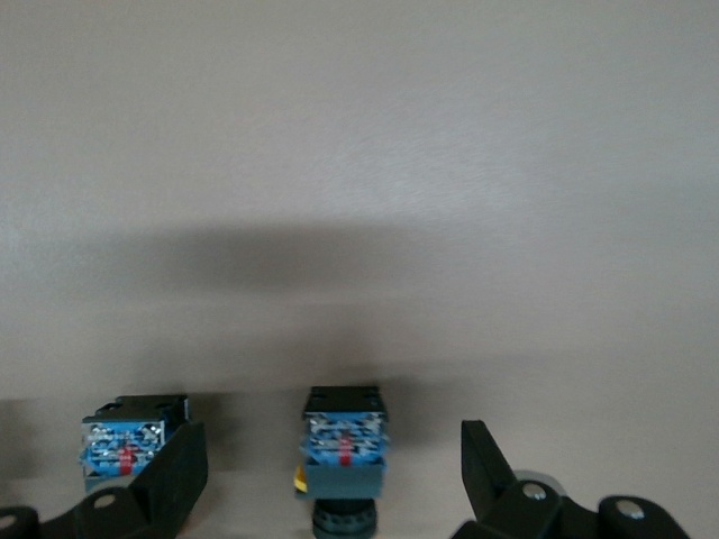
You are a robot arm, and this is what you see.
<question>What is the yellow button at (300,480)'s position relative to the fingertips, in the tool frame?</question>
<answer>About 1.6 cm left, 3.4 cm down and 2.1 cm forward.</answer>
